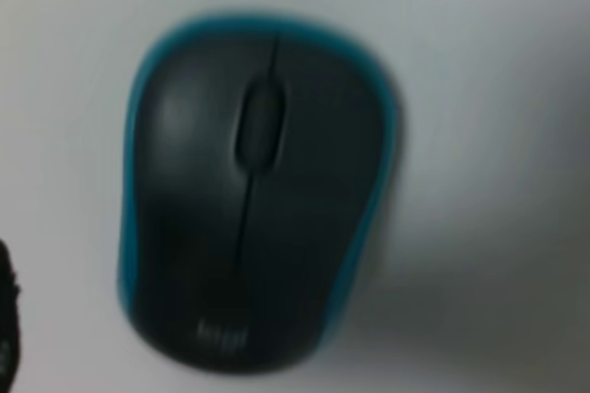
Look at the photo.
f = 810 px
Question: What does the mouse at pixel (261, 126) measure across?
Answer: 2.1 inches

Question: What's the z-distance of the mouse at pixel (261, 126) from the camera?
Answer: 6.3 inches

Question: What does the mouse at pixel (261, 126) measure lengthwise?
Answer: 3.0 inches

